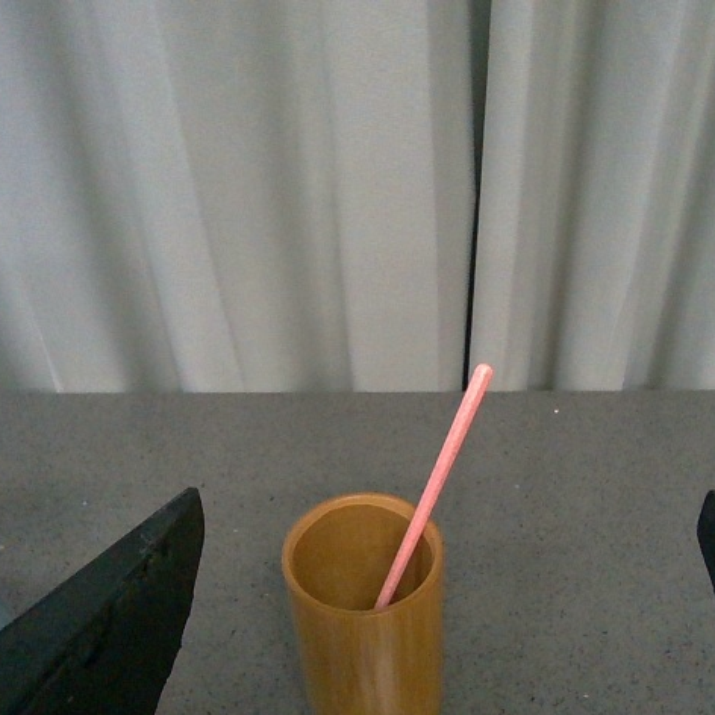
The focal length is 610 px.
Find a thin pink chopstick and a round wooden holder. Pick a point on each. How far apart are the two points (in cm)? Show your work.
Thin pink chopstick: at (435, 477), depth ≈ 30.7 cm
Round wooden holder: at (361, 653), depth ≈ 28.4 cm
Gap across the image ≈ 8.7 cm
Depth gap = 30.7 - 28.4 = 2.3 cm
Distance = √(gap across the image² + depth gap²) = √(8.7² + 2.3²) = 9.0 cm
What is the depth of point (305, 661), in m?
0.313
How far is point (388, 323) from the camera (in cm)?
63.1
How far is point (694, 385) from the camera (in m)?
0.683
